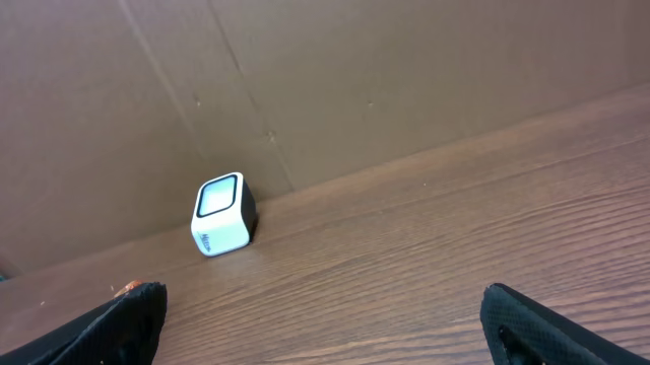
Operator: Is point 237,67 less than 1300 millimetres out from the lens?
Robot: yes
Operator: Please report the distance between the lens and point 316,102. Report lengths in mm.
Robot: 599
Operator: Does point 353,105 sit beyond the 400 millimetres mark from the camera?
Robot: yes
Operator: If I'm looking through this camera, how far away is point 92,329 in mm?
Robot: 67
Operator: What's the camera's distance to point 194,339 in mm?
Robot: 385
Operator: Point 364,300 — depth in mm?
Robot: 348
Operator: Please estimate how far point 364,300 lies from point 117,228. Report lengths in mm.
Robot: 658
Operator: How far off is point 117,228 from whoever took this picture in mm?
Robot: 755
